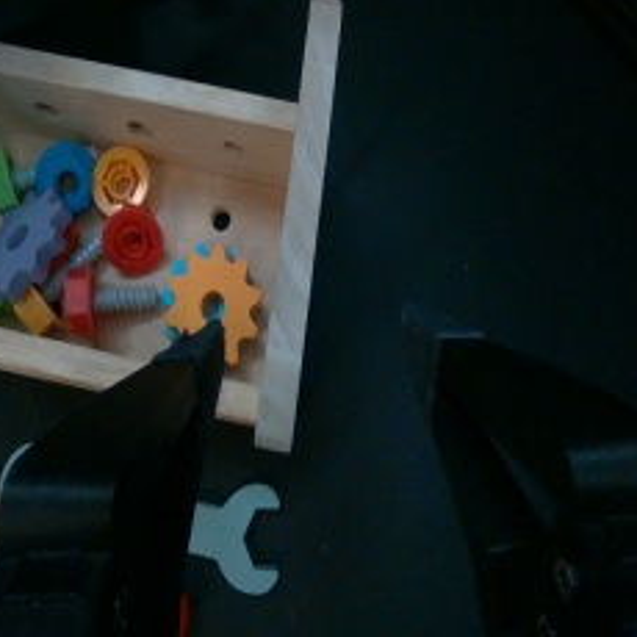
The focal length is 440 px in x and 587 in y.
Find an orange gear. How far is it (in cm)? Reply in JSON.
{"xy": [209, 294], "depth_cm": 25.6}
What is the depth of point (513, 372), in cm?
9.6
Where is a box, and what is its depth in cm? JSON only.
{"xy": [306, 206], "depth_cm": 16.5}
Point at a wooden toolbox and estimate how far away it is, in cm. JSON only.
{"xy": [306, 178], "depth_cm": 16.6}
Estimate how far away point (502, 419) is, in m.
0.090
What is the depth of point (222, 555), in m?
0.250
